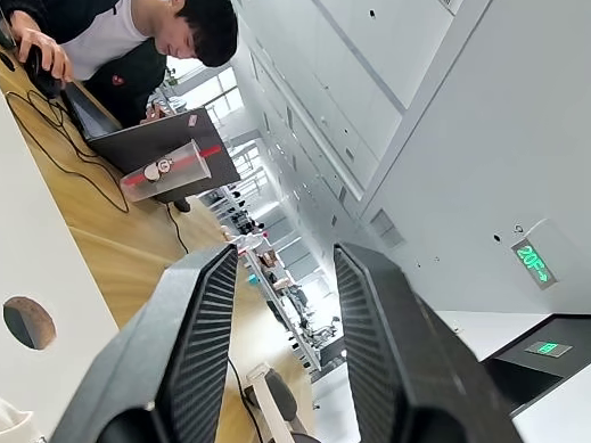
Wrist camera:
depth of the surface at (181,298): 6.8 cm.
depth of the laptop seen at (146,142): 68.9 cm.
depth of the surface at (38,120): 51.5 cm.
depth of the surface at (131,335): 6.2 cm.
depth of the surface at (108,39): 84.4 cm.
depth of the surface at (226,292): 8.5 cm.
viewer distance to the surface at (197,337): 6.6 cm.
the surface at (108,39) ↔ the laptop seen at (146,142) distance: 36.0 cm.
